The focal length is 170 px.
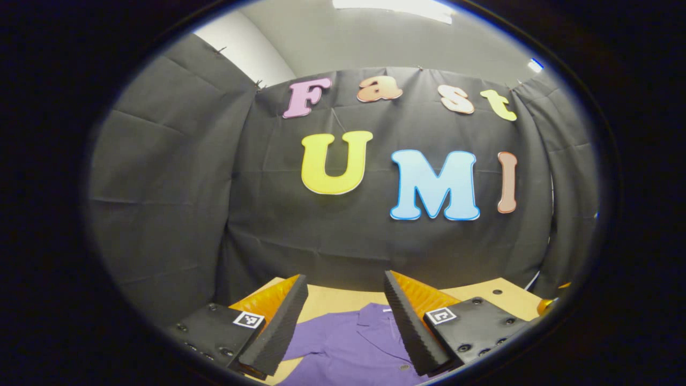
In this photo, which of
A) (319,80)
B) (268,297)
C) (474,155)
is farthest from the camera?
(319,80)

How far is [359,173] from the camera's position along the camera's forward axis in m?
0.524

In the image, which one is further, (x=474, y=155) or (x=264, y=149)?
(x=264, y=149)

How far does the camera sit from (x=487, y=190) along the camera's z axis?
42.4cm

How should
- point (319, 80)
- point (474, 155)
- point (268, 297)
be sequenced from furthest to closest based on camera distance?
point (319, 80) → point (474, 155) → point (268, 297)

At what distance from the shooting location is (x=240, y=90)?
59.2 centimetres

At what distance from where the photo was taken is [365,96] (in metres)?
0.551

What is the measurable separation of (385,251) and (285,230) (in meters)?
0.342

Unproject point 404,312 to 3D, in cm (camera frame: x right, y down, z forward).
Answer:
(3.3, 7.1, 6.7)

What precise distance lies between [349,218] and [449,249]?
0.340m

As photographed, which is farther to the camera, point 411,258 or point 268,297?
point 411,258

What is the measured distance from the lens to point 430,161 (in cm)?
47.4

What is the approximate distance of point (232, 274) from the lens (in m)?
0.643

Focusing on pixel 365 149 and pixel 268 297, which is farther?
pixel 365 149

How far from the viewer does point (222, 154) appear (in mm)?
604

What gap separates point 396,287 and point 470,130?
64.8cm

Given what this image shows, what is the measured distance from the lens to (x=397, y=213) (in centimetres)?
48.1

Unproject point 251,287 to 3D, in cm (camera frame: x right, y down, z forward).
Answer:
(-45.0, 50.2, 63.7)

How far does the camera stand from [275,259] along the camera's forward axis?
1.853 ft

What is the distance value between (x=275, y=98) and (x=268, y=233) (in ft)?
2.276

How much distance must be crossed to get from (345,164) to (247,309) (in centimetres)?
52.2

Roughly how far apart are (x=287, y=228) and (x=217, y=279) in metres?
0.531

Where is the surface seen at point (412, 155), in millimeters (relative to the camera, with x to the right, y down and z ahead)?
(214, -142, 484)
